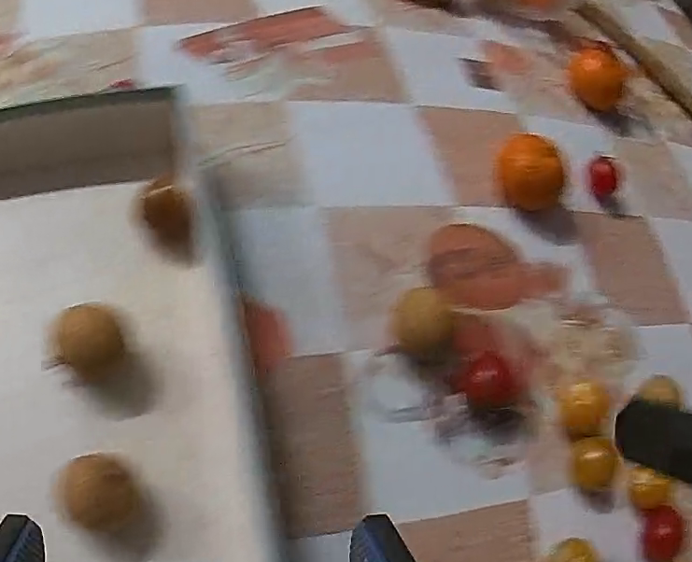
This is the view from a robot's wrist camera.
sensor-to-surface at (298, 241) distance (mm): 227
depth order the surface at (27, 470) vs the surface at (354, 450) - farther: surface at (354, 450)
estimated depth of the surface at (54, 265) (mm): 194
